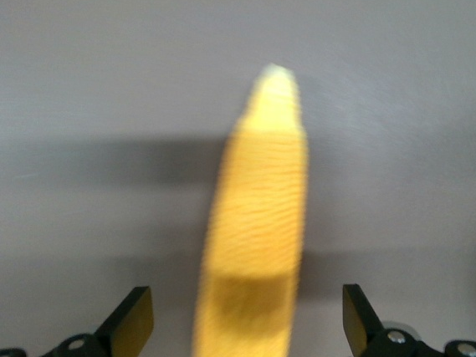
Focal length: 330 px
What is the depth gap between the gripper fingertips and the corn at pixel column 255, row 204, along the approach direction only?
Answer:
0.9 cm.
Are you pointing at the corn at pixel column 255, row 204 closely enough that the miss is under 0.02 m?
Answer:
No.
